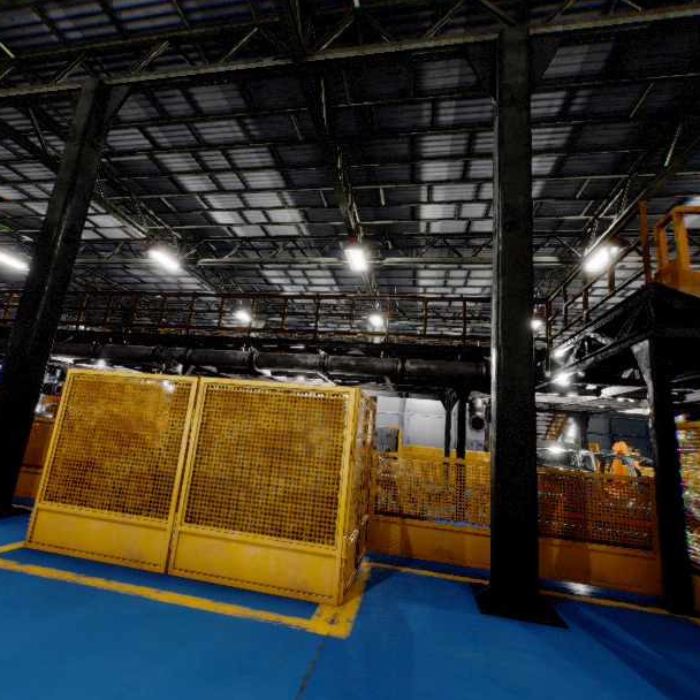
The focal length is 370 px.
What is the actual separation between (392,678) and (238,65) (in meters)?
9.02

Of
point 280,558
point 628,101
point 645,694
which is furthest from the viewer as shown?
point 628,101

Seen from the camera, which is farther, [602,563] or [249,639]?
[602,563]

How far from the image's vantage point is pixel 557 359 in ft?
28.5

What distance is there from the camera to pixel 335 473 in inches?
176

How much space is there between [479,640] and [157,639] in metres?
2.77

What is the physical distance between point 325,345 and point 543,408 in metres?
9.59

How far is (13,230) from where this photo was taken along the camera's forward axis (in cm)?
1581

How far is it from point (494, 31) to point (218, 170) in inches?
322

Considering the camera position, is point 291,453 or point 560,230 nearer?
point 291,453

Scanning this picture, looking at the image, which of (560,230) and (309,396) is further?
(560,230)

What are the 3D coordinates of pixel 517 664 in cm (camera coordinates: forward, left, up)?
(301, -137, -259)

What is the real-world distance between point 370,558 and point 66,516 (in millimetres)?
4000

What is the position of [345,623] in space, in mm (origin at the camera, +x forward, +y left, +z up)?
(3394, 43, -2556)

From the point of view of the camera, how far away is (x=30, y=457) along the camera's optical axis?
7012 mm

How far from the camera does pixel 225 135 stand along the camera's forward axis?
32.3 ft

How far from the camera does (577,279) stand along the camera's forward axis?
16.2 m

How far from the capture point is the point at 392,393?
13.7 metres

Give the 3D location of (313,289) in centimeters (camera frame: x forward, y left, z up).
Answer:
(1999, 200, 324)

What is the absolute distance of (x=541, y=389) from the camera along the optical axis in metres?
10.9

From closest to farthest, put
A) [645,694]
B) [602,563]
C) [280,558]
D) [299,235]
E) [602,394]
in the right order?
[645,694], [280,558], [602,563], [602,394], [299,235]

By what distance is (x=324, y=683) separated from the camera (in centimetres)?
255

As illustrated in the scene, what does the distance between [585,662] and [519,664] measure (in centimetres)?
64
